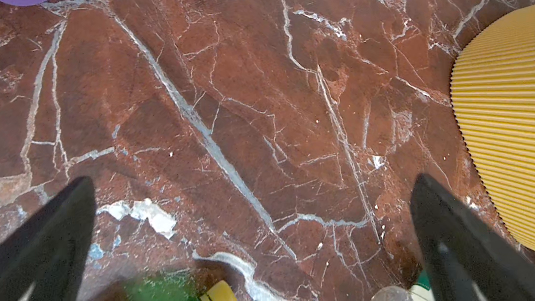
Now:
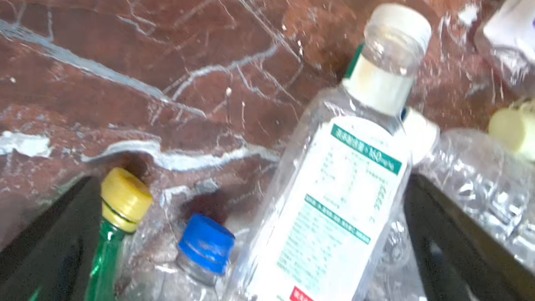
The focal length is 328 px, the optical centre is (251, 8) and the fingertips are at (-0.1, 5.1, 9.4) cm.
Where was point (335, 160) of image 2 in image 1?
out of view
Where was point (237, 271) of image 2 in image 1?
out of view
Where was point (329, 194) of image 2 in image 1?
out of view
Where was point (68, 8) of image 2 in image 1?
[231, 112]
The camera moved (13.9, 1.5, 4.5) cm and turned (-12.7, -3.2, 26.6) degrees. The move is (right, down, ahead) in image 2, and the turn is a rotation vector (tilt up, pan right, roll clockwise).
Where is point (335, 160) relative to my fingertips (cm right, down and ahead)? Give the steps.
Match in image 1: out of view, so can't triangulate
Depth ≈ 18.5 cm
Right of the camera ≈ 4.7 cm
Down from the camera ≈ 8.0 cm
Offset = (right, down, depth) - fingertips = (4.7, 8.0, 18.5) - (-0.1, 5.1, 9.4) = (4.8, 2.9, 9.1) cm
Is that point where the fingertips would close? no
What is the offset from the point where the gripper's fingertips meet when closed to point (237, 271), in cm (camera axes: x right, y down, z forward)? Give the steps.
Match in image 1: out of view, so can't triangulate
Depth ≈ 18.0 cm
Right of the camera ≈ -0.8 cm
Down from the camera ≈ 13.5 cm
Offset = (right, down, depth) - fingertips = (-0.8, 13.5, 18.0) - (-0.1, 5.1, 9.4) = (-0.7, 8.4, 8.6) cm
Is that point where the fingertips would close? no
